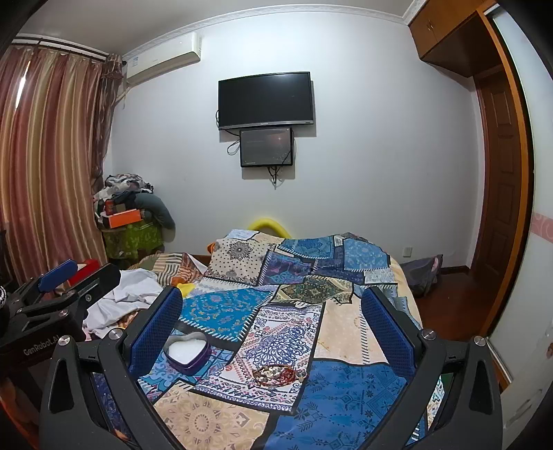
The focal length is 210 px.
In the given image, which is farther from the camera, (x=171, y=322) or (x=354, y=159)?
(x=354, y=159)

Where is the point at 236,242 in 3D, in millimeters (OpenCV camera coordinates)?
(-140, 57, 900)

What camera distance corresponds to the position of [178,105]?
5.115 ft

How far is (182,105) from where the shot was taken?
5.100 feet

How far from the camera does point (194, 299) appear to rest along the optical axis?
0.541m

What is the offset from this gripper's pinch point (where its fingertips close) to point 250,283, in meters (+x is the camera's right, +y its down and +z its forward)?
(-0.072, 0.164, 0.639)

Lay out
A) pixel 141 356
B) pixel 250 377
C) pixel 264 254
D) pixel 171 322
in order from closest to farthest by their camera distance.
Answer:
1. pixel 141 356
2. pixel 171 322
3. pixel 250 377
4. pixel 264 254

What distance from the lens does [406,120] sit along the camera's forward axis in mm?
1301

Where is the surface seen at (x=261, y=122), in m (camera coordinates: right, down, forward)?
(-0.060, -0.788, 1.443)

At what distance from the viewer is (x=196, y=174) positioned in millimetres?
1705

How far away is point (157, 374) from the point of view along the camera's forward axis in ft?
0.999

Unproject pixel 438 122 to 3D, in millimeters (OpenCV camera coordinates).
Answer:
(1452, -913, 1230)

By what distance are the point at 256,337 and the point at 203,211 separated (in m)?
1.511

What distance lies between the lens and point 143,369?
6.3 cm

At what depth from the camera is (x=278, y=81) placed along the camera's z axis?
1.337 meters

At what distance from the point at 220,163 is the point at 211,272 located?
1.099 metres

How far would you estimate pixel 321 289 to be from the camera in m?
0.633

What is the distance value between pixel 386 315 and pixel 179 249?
6.793ft

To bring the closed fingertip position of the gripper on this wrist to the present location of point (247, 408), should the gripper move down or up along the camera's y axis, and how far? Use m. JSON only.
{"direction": "down", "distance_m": 0.206}

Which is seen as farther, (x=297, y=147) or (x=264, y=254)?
(x=297, y=147)

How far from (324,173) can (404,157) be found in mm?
694

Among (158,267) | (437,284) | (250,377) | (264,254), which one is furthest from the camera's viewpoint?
(437,284)

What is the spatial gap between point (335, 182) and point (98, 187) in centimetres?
225.9

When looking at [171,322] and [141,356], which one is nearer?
[141,356]

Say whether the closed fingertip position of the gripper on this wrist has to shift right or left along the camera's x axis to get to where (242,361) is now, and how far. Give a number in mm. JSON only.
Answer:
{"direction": "left", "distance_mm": 49}

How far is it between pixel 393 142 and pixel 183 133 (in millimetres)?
1751

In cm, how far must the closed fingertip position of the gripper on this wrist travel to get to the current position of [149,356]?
8.2
